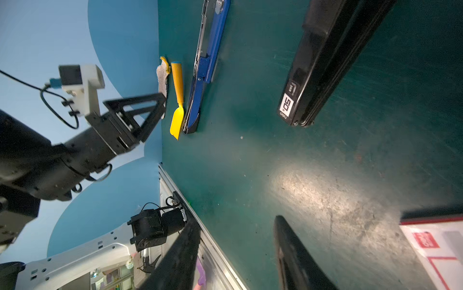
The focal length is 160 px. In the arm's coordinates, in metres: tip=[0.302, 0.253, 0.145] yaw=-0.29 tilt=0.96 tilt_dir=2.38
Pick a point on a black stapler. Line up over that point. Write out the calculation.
Black stapler: pixel (318, 65)
Going straight down, the gripper lands at: (327, 175)
Gap right in the picture ≈ 0.006 m, ignoring height (the point only appears left of the landing spot because of the viewpoint)
Gap up in the picture ≈ 0.099 m
Picture right, in the arm's axes = (cos(yaw), sin(yaw)) = (cos(-0.29), sin(-0.29)) = (0.958, -0.286)
Picture up, in the arm's axes = (-sin(yaw), cos(yaw)) = (0.286, 0.958)
Move = gap right * picture right + gap up * picture up = 0.006 * (0.958, -0.286) + 0.099 * (0.286, 0.958) = (0.034, 0.093) m
Goal = tip + move = (0.302, 0.253) + (0.034, 0.093) = (0.336, 0.346) m
Distance to move = sqrt(0.034^2 + 0.093^2) = 0.099 m
Lined up before moving (within 0.02 m)? 0.099 >= 0.02, so no
